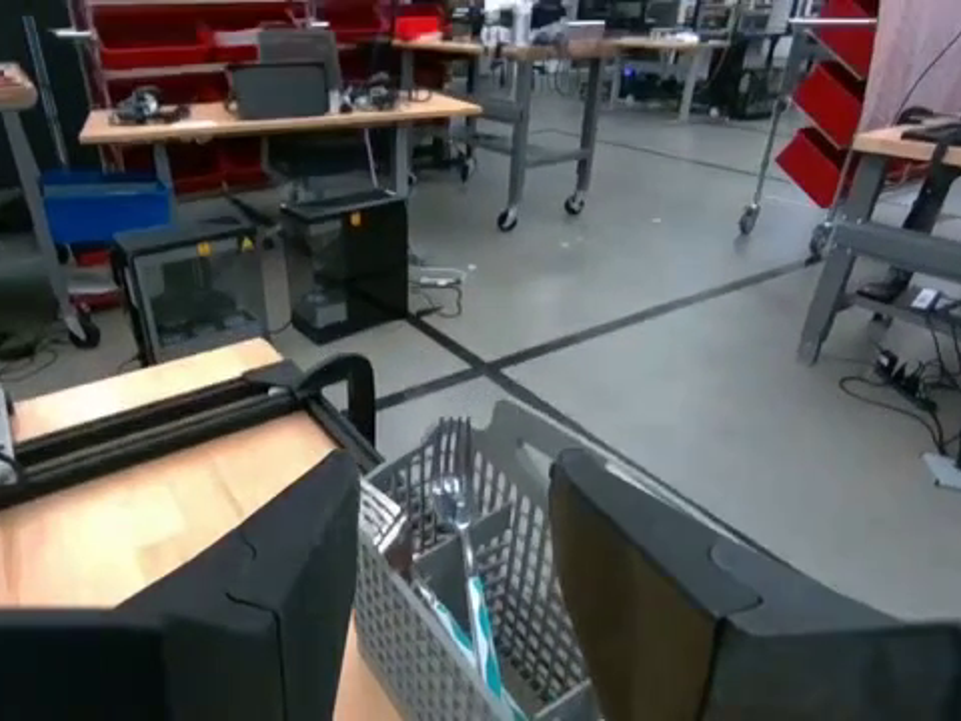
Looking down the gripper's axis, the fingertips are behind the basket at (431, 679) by 163 mm.
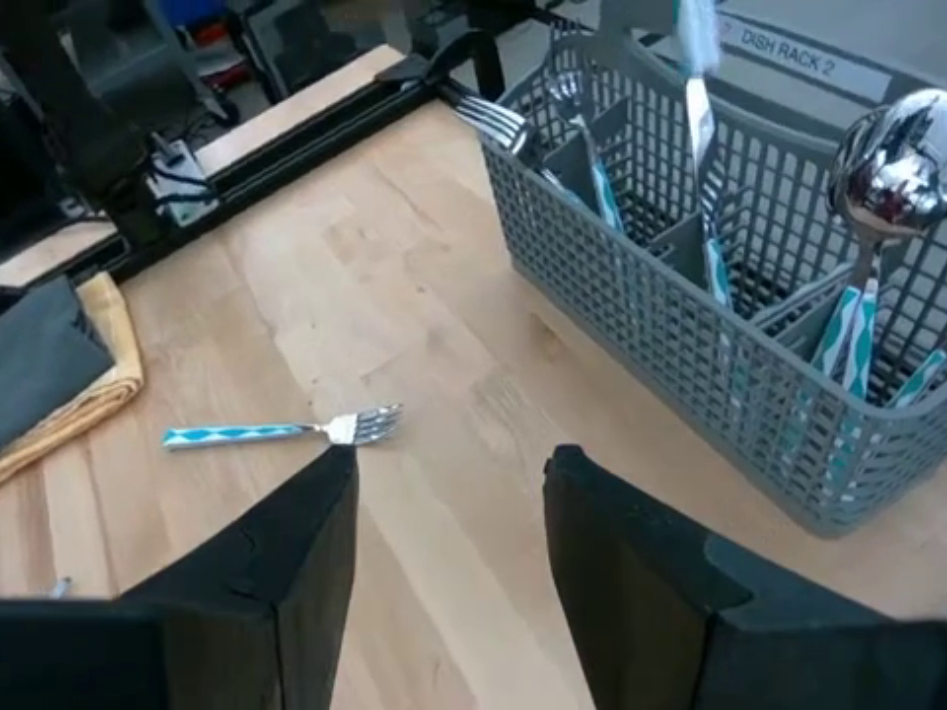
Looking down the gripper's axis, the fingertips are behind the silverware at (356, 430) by 339 mm.
